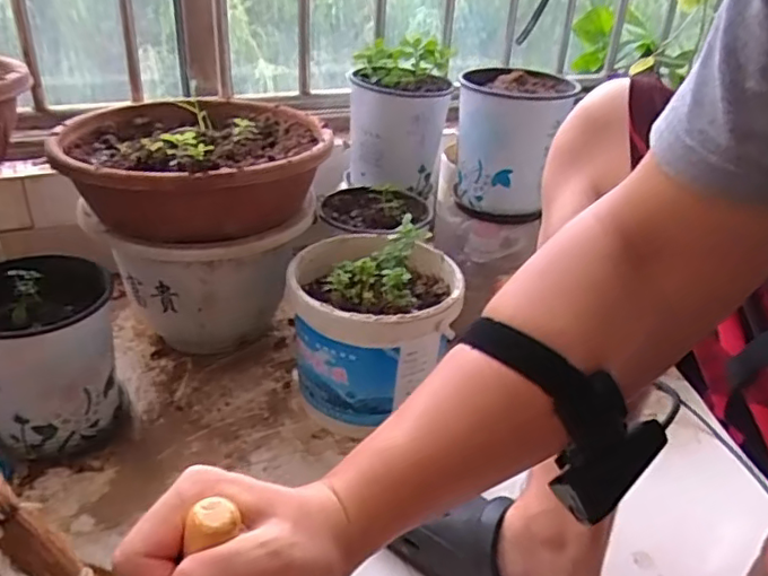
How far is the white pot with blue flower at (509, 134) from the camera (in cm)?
91.8
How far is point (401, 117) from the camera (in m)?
0.907
